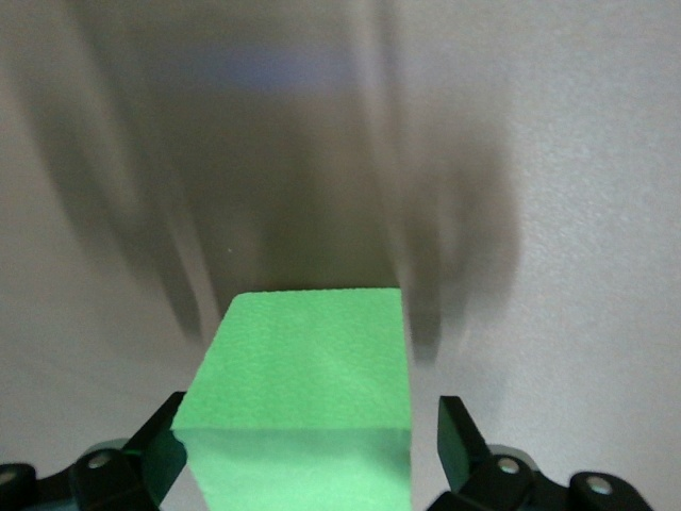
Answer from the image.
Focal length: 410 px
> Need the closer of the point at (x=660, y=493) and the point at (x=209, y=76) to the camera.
the point at (x=209, y=76)
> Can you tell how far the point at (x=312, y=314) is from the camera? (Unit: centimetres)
13.9 centimeters
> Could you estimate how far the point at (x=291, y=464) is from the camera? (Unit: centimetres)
10.9 centimeters
